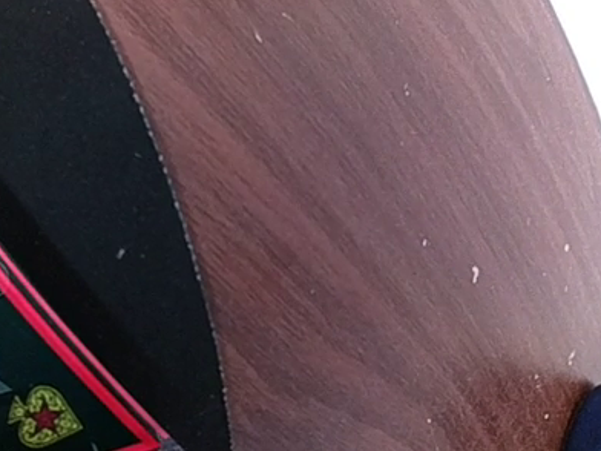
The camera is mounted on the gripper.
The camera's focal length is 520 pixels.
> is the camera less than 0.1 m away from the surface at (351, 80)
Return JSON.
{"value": false}
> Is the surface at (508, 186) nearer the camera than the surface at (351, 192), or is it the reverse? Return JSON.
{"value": "surface at (351, 192)"}
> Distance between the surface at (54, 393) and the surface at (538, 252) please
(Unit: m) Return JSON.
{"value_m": 0.198}
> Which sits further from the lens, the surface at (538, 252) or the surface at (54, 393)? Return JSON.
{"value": "surface at (538, 252)"}
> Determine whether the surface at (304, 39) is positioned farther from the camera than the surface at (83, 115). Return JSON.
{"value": true}
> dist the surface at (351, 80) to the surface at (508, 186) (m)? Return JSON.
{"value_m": 0.089}
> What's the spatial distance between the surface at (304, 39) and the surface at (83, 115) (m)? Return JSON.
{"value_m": 0.065}
